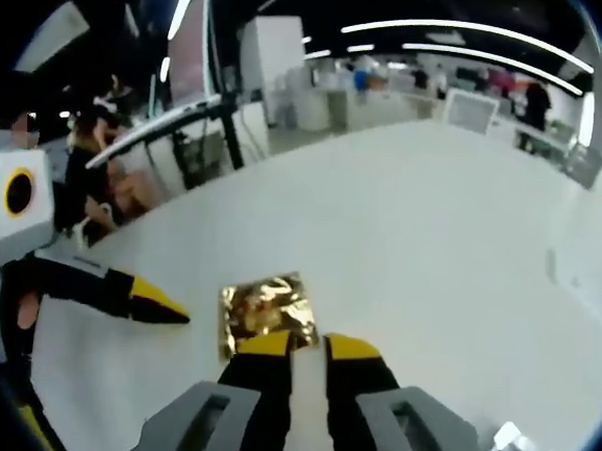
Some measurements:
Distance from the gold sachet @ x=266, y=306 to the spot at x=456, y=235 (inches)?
7.1 in
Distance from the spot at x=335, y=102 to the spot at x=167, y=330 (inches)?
123.4 in
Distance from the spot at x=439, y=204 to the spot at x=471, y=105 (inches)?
53.4 in
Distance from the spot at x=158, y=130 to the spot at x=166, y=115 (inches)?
1.2 in
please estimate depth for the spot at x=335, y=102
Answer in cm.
266.4 cm
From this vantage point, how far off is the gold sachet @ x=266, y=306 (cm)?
14.2 cm
